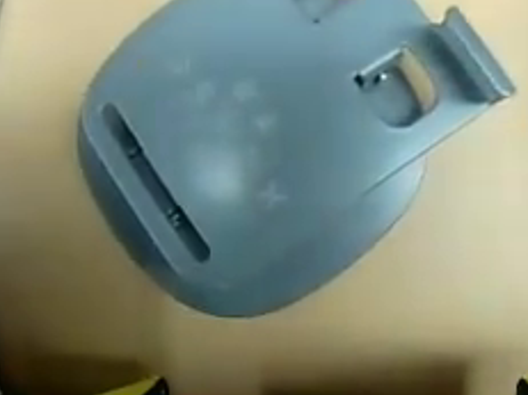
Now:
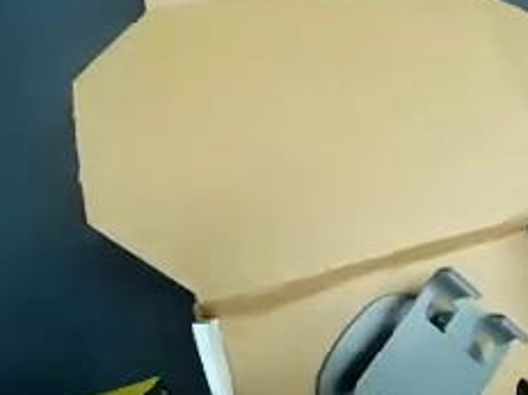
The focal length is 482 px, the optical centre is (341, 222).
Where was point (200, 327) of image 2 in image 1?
out of view
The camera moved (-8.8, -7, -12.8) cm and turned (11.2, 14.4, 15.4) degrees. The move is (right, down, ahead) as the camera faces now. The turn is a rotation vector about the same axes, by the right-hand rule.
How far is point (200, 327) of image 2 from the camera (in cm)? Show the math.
Same point in image 1: out of view, so can't triangulate
Depth ≈ 18.5 cm
